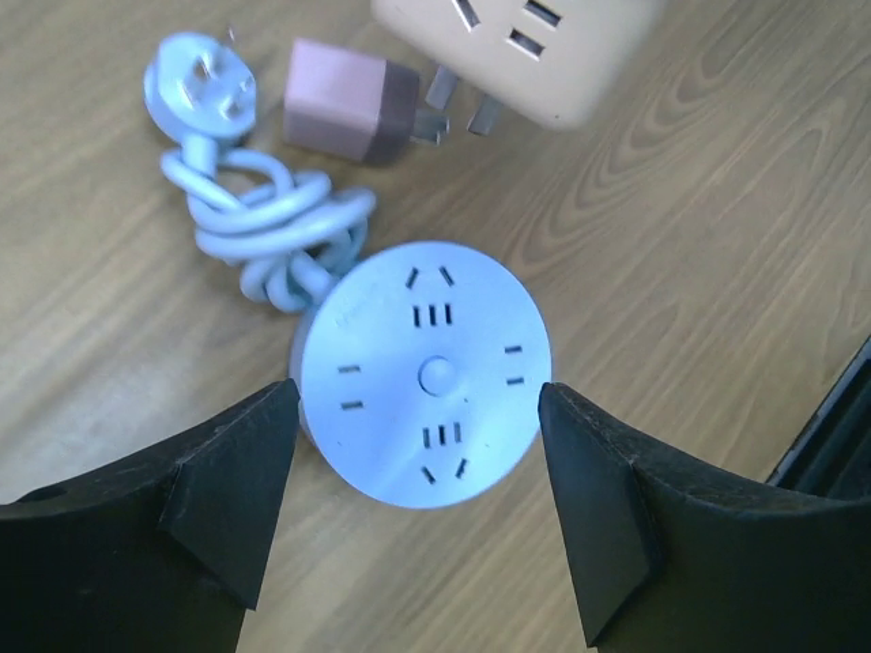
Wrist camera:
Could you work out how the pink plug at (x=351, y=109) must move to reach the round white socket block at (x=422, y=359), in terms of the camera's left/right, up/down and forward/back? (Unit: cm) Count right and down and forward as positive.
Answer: 2.4, 8.6, -0.5
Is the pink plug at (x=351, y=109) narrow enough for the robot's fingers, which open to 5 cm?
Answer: yes
